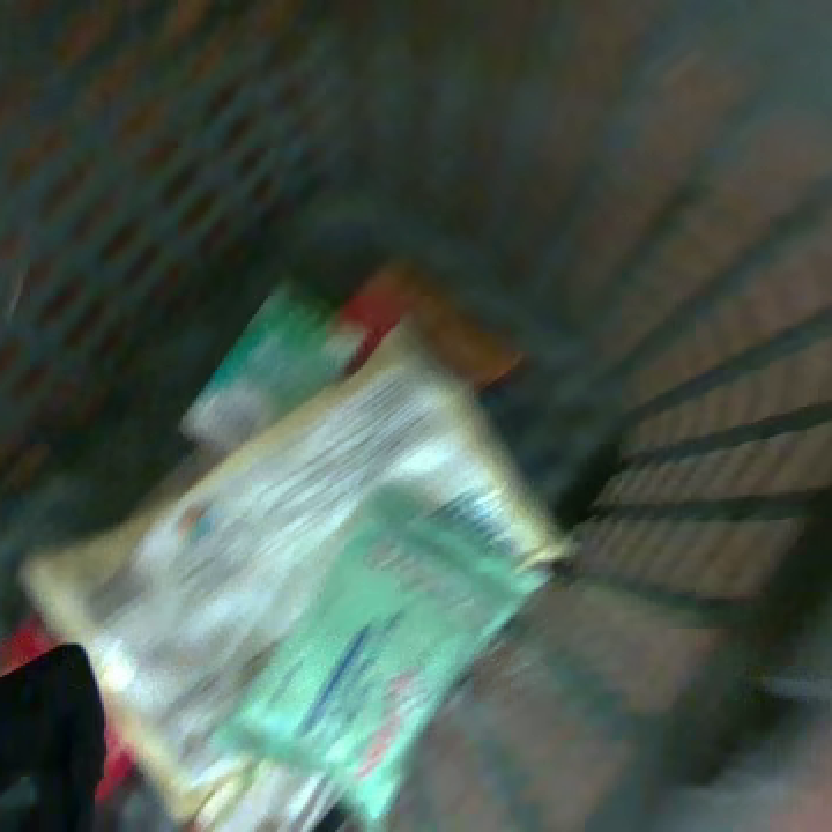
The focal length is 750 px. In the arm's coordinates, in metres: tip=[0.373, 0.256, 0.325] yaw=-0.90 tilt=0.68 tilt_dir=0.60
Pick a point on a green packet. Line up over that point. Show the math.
Green packet: at (419, 599)
Spot straight below the gripper: (441, 613)
Error right in the image: about -0.011 m
Error up in the image: about 0.006 m
Image right, in the arm's axes = (cos(yaw), sin(yaw)) = (cos(-0.90), sin(-0.90)) = (0.622, -0.783)
Image up, in the arm's axes = (-sin(yaw), cos(yaw)) = (0.783, 0.622)
Move = error right * image right + error up * image up = -0.011 * (0.622, -0.783) + 0.006 * (0.783, 0.622) = (-0.002, 0.012) m
New position = tip + move = (0.373, 0.256) + (-0.002, 0.012) = (0.371, 0.268) m
Distance to move = sqrt((-0.002)^2 + 0.012^2) = 0.012 m
Lined up to begin with (within 0.02 m)? 0.012 < 0.02, so yes
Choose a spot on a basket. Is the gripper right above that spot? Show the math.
Basket: at (712, 188)
Spot straight below the gripper: (441, 613)
Error right in the image: about 0.086 m
Error up in the image: about 0.142 m
Image right, in the arm's axes = (cos(yaw), sin(yaw)) = (cos(-0.90), sin(-0.90)) = (0.622, -0.783)
Image up, in the arm's axes = (-sin(yaw), cos(yaw)) = (0.783, 0.622)
Move = error right * image right + error up * image up = 0.086 * (0.622, -0.783) + 0.142 * (0.783, 0.622) = (0.165, 0.021) m
New position = tip + move = (0.373, 0.256) + (0.165, 0.021) = (0.538, 0.277) m
Distance to move = sqrt(0.165^2 + 0.021^2) = 0.166 m
Lined up (within 0.02 m)? 0.166 >= 0.02, so no
